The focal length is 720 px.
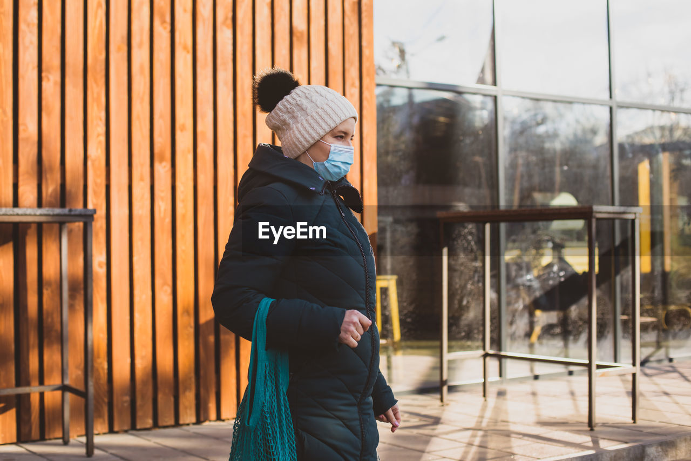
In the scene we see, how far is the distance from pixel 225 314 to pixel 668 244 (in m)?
6.89

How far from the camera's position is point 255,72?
16.4 ft

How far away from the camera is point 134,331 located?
180 inches

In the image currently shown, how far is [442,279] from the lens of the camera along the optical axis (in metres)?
5.49

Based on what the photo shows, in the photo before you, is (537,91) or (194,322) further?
(537,91)

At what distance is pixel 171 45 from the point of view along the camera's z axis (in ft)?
15.7

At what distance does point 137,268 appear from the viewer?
4602mm

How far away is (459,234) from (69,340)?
331 centimetres

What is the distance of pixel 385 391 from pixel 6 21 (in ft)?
11.2

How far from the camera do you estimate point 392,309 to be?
19.6 feet

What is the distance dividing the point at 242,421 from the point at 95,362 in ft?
9.66

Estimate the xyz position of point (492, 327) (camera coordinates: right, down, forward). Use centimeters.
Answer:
(130, 86, 640)

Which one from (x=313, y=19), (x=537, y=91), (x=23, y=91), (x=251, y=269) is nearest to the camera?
(x=251, y=269)

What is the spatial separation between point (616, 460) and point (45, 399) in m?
3.36

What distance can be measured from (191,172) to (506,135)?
304cm

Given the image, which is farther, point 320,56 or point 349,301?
point 320,56

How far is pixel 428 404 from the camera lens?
5.50 metres

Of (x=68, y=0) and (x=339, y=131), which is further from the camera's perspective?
(x=68, y=0)

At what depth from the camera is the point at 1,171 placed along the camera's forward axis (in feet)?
13.9

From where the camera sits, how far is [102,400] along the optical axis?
4.51 metres

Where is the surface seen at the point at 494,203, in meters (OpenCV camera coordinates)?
(1.33, -0.24, 6.42)

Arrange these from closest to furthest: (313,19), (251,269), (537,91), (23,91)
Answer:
(251,269) < (23,91) < (313,19) < (537,91)

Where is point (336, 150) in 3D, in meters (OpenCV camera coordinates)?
(-0.03, -0.23, 2.09)
